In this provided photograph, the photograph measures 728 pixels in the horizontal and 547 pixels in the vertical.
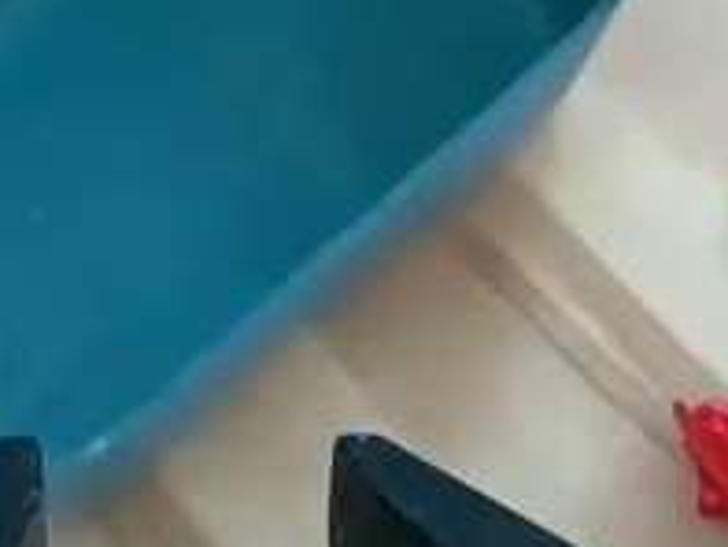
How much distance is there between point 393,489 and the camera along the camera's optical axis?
95 mm

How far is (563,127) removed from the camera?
0.909 feet

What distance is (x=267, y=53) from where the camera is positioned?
0.281m

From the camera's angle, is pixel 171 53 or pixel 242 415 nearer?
pixel 242 415

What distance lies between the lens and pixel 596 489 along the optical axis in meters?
0.245

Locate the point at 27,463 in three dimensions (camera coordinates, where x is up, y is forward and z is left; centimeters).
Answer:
(-1.5, 9.3, 2.7)

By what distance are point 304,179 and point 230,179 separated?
0.054 ft

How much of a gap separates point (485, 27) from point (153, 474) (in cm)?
12.3

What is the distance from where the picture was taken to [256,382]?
253mm

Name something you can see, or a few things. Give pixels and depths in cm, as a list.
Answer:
- tabletop (593, 430): 24.9 cm
- teal basket (149, 49): 28.3 cm

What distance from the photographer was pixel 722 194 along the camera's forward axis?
27.1 centimetres

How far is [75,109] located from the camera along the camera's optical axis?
0.908 feet

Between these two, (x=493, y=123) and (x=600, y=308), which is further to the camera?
(x=600, y=308)

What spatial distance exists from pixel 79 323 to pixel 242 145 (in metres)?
0.054

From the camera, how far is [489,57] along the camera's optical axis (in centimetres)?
27.5

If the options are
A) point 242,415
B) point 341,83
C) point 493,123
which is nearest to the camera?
point 493,123

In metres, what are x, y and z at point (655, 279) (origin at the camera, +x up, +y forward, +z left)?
(-0.001, 0.263, -0.057)
